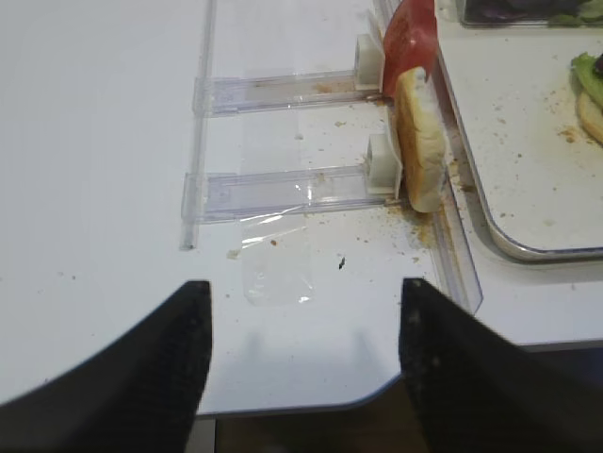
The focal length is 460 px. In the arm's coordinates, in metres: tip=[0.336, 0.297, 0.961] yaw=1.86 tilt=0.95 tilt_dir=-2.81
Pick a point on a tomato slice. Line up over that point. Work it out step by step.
Tomato slice: pixel (411, 35)
Where the gripper would land: (318, 413)
Gap right in the image ≈ 0.071 m
Gap up in the image ≈ 0.232 m
Image right, in the arm's axes = (cos(yaw), sin(yaw)) = (cos(1.86), sin(1.86)) = (-0.285, 0.958)
Image up, in the arm's axes = (-sin(yaw), cos(yaw)) = (-0.958, -0.285)
Move = gap right · image right + gap up · image up = 0.071 · (-0.285, 0.958) + 0.232 · (-0.958, -0.285) = (-0.242, 0.002) m
Target = tip + move = (0.336, 0.297) + (-0.242, 0.002) = (0.094, 0.299) m
Length of the move = √((-0.242)² + 0.002²) = 0.242 m
Lined up before moving (within 0.02 m)? 0.242 ≥ 0.02, so no
